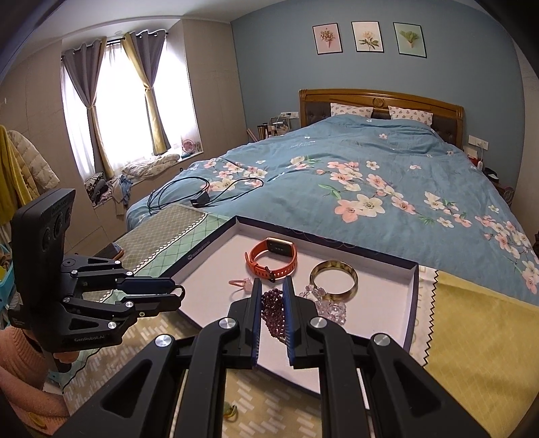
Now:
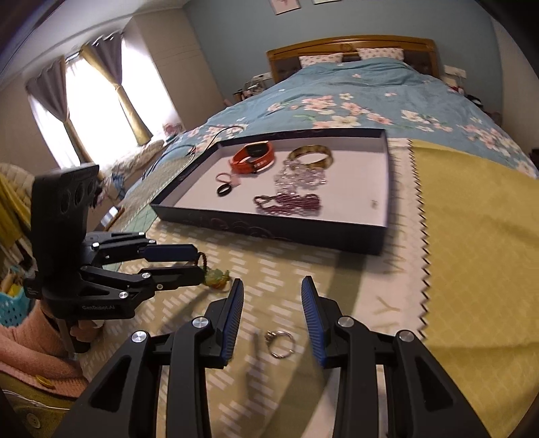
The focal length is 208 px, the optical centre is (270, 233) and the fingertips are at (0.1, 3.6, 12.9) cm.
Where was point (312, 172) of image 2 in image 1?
[334, 305]
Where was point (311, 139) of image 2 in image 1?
[338, 252]
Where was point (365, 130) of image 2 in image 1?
[396, 259]
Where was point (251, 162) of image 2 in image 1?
[270, 271]
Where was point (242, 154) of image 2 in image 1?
[261, 247]
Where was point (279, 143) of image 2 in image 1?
[304, 244]
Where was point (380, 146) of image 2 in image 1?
[406, 277]
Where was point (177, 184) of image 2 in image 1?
[184, 263]
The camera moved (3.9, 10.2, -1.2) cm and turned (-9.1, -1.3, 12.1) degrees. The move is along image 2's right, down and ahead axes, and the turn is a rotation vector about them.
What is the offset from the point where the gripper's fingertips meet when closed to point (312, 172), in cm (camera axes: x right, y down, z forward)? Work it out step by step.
In image 1: (334, 305)
Lens distortion: too large to triangulate
Estimated depth: about 23.5 cm
Right of the camera: about 5.0 cm
Down from the camera: about -7.2 cm
From the fingertips = (right, down, depth) - fingertips = (5.0, -7.2, 23.5) - (0.1, 3.6, 12.9) = (4.9, -10.8, 10.6) cm
Would closing now pinch that exact spot? no
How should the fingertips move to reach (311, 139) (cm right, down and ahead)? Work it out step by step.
In image 1: (338, 252)
Lens distortion: too large to triangulate
Estimated depth: about 28.1 cm
Right of the camera: about 6.0 cm
Down from the camera: about -13.9 cm
From the fingertips = (right, down, depth) - fingertips = (6.0, -13.9, 28.1) - (0.1, 3.6, 12.9) = (5.9, -17.5, 15.2) cm
Would closing now pinch that exact spot? no
